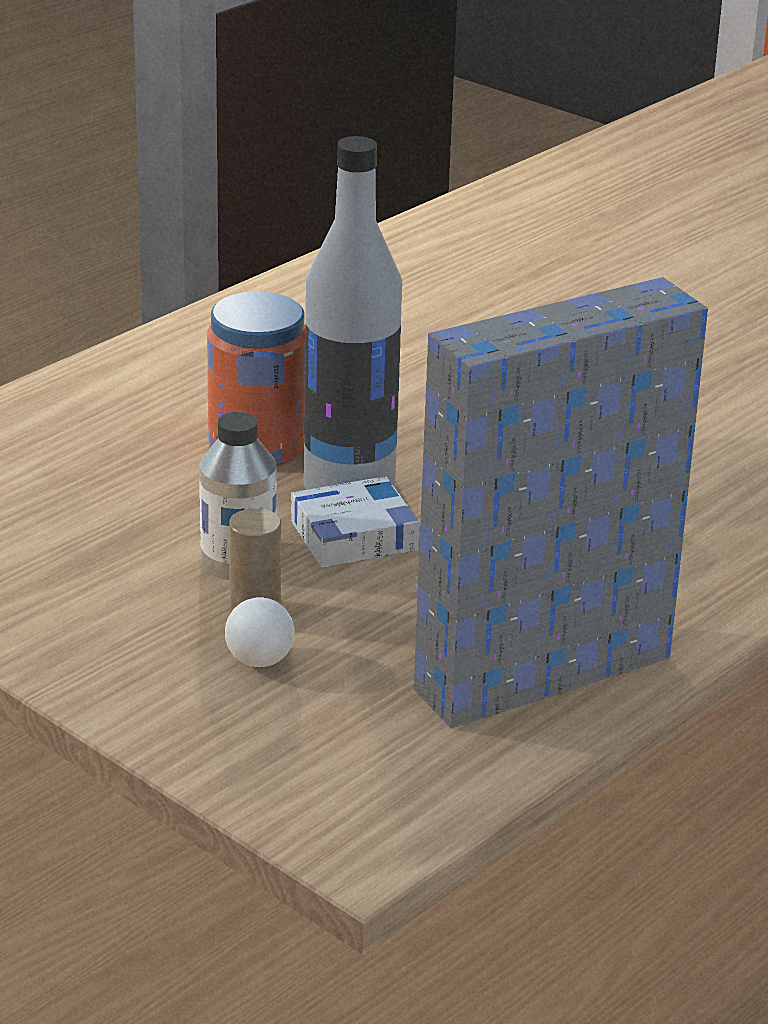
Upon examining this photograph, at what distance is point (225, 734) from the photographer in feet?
5.616

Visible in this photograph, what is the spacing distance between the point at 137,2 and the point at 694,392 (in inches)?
59.52

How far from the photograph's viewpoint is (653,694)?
1766 millimetres

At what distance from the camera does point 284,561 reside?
190.4cm

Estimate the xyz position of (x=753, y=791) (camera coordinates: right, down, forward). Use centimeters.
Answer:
(47.8, 36.1, 314.3)

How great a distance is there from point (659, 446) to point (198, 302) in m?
0.707

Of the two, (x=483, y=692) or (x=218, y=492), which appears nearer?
(x=483, y=692)

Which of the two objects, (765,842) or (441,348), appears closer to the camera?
(441,348)

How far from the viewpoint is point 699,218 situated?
2.468m

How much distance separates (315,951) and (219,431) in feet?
3.870

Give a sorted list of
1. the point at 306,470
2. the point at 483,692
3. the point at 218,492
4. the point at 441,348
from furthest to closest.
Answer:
the point at 306,470
the point at 218,492
the point at 483,692
the point at 441,348

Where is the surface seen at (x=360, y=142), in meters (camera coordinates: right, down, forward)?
(-0.018, -0.282, 1.852)

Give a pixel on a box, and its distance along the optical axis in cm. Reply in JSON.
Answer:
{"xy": [554, 496], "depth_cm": 166.5}

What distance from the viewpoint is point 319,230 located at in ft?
10.823

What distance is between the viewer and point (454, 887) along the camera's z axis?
1618mm

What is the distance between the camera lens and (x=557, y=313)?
1638 mm

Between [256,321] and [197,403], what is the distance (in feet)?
0.545

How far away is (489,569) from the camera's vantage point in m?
1.667
